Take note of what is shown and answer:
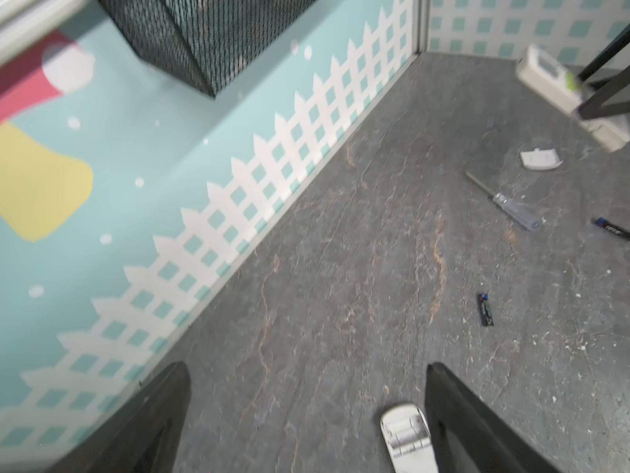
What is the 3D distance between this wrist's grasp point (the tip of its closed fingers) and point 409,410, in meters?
0.317

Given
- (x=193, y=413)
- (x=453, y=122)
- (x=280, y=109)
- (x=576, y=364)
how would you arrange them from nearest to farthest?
(x=576, y=364), (x=193, y=413), (x=280, y=109), (x=453, y=122)

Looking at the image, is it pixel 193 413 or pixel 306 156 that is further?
pixel 306 156

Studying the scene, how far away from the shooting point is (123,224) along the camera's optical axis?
379mm

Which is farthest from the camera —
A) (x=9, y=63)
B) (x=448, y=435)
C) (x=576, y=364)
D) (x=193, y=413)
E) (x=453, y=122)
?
(x=453, y=122)

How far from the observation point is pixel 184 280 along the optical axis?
0.500 m

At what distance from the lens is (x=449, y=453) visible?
0.083 metres

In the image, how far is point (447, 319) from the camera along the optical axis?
396 millimetres

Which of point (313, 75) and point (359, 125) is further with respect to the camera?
point (359, 125)

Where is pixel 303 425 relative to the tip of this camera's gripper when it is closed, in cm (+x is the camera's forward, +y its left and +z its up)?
(28.3, 1.2, -19.9)

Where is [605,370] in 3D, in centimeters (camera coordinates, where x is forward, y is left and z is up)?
(32.7, -33.7, -14.6)

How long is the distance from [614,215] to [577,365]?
0.226m

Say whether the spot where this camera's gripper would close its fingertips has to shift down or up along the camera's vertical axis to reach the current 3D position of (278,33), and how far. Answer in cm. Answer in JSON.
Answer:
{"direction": "up", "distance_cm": 23.5}

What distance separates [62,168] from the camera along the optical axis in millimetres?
302

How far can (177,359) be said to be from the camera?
475 mm

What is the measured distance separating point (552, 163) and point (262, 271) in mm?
543

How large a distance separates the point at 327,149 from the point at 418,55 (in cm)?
39.0

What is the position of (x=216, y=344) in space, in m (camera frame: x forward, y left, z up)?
(0.470, 0.176, -0.179)

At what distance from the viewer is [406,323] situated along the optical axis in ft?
1.338

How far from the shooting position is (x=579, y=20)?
1.789ft

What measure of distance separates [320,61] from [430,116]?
0.889 ft

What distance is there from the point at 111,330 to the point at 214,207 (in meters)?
0.256

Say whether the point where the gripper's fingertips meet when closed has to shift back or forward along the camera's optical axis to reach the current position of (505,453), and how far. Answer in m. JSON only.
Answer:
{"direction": "back", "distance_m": 0.034}

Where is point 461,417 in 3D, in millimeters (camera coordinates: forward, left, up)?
(75, -39, -46)

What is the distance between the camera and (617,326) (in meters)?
0.343

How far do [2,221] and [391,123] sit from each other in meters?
0.671
